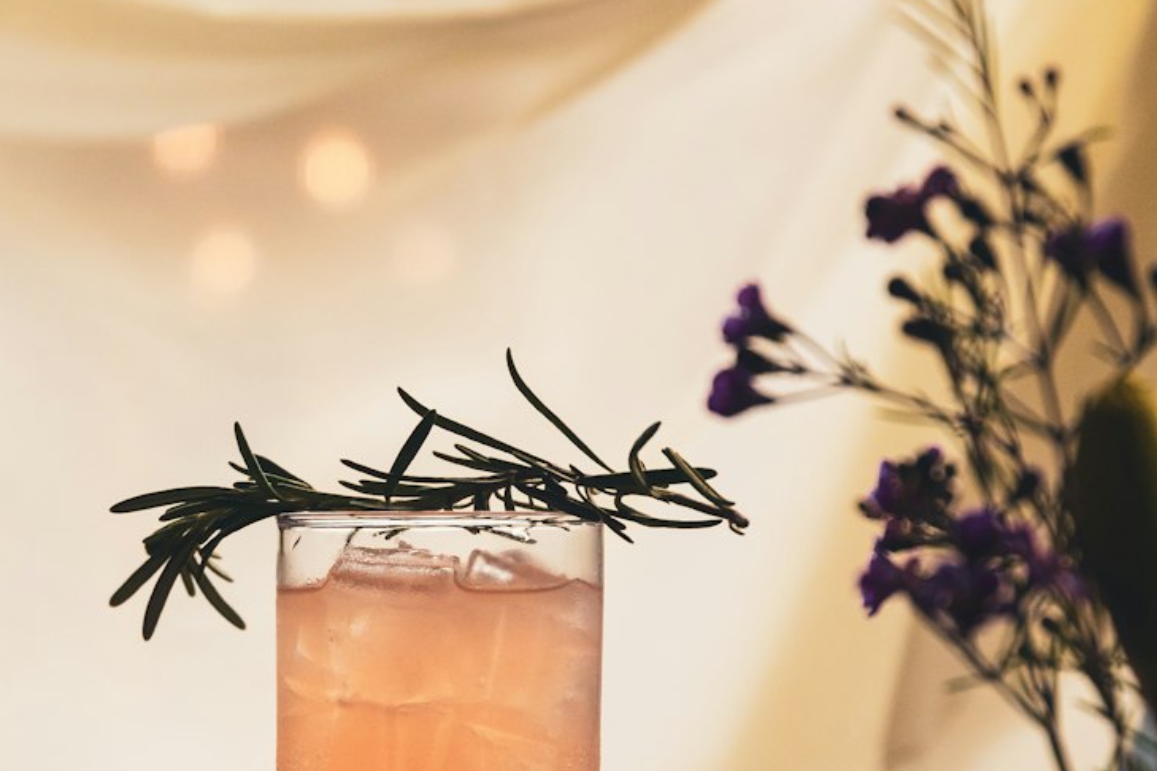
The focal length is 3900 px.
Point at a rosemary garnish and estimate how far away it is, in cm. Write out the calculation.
Pixel: (418, 495)
Edge pixels: (113, 510), (711, 467)
Apparent span = √((711 - 113)² + (510 - 467)²) = 600 px
Physical span ≈ 11.1 cm
Distance from the camera = focal length × physical span / apparent span = 3900 × 11.1 / 600 = 72.2 cm
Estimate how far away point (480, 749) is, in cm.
72.2
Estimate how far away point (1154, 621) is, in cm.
60.8
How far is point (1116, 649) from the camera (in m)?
0.622
